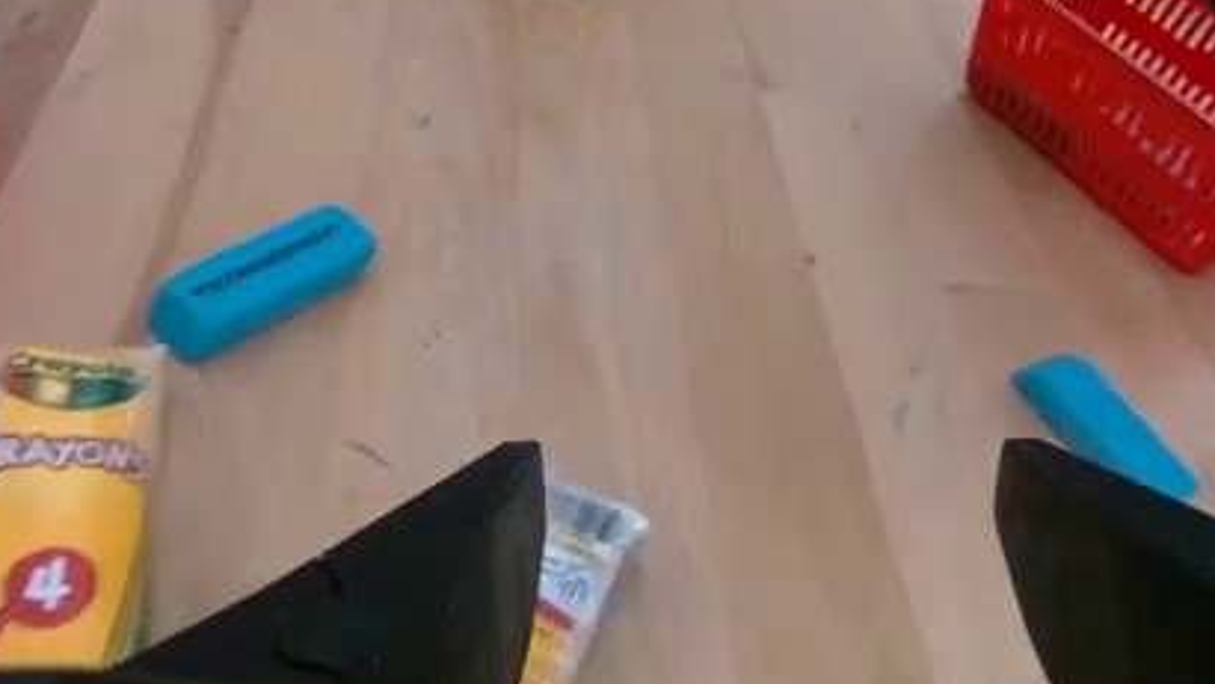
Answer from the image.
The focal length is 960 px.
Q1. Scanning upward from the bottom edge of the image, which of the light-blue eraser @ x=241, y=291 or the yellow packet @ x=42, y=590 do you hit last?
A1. The light-blue eraser.

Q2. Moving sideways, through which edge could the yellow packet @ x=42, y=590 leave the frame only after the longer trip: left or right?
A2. Right.

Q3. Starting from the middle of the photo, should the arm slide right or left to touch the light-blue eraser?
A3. Left.

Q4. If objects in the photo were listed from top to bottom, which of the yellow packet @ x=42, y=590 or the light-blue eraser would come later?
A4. The yellow packet.

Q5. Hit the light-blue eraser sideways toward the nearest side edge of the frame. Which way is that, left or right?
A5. Left.

